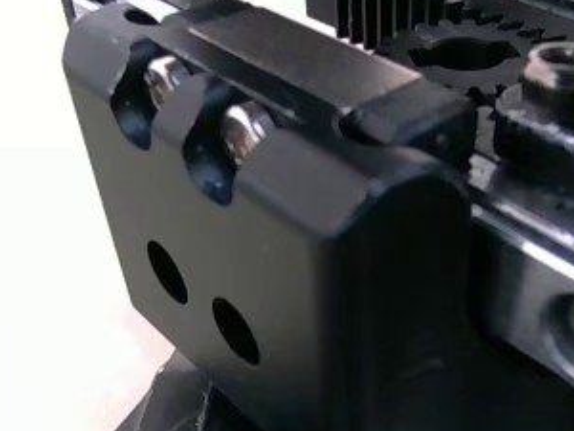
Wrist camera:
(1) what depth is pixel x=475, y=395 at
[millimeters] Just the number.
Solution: 59
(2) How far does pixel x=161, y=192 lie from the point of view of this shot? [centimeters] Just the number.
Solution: 6.3
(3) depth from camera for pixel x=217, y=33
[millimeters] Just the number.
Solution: 66
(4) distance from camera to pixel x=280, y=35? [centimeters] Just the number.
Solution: 6.5
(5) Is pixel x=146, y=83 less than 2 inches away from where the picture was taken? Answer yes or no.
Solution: No
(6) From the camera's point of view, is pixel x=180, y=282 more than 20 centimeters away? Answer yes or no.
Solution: No
